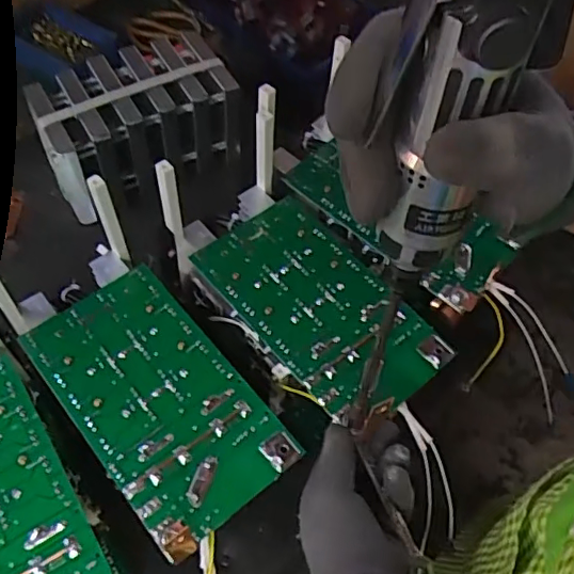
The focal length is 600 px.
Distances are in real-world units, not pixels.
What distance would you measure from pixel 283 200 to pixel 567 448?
115.3 cm

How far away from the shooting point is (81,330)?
20.06 inches

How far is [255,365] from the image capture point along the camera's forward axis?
22.94 inches

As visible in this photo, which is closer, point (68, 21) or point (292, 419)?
point (292, 419)

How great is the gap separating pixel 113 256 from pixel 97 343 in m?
0.094

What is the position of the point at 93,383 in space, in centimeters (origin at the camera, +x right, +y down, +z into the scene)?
(-15.6, 7.8, 48.5)

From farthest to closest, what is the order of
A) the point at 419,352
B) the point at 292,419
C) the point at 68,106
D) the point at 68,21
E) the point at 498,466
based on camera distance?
the point at 498,466
the point at 68,21
the point at 68,106
the point at 292,419
the point at 419,352

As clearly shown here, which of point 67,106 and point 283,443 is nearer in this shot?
point 283,443

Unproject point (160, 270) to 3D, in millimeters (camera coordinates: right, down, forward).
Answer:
(-147, -19, 701)

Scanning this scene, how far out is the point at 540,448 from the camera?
4.637ft

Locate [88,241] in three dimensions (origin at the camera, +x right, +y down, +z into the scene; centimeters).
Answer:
(-23.2, -5.3, 70.4)

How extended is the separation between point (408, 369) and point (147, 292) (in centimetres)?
23.6

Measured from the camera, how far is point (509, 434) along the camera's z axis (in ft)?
4.655

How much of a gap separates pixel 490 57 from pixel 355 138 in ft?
0.203

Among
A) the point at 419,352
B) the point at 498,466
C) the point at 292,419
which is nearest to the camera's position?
the point at 419,352

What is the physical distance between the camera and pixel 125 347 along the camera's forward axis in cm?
50.4

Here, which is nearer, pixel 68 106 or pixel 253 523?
pixel 253 523

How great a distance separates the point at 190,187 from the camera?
0.762 meters

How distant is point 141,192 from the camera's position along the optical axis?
0.756m

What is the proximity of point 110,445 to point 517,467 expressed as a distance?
1.194 meters

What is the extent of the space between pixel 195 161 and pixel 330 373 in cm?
38.6

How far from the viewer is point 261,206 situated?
2.024 ft

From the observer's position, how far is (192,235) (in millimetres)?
581
